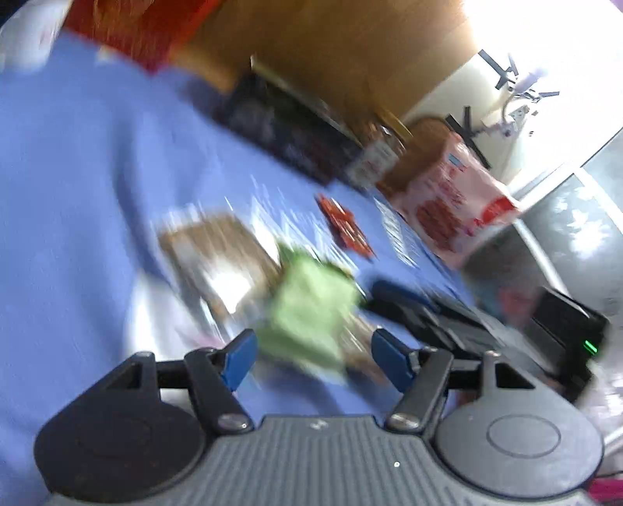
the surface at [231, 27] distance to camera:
13 inches
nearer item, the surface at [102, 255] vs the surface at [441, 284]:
The surface at [102, 255]
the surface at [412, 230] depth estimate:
23 inches
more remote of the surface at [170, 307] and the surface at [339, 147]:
The surface at [339, 147]
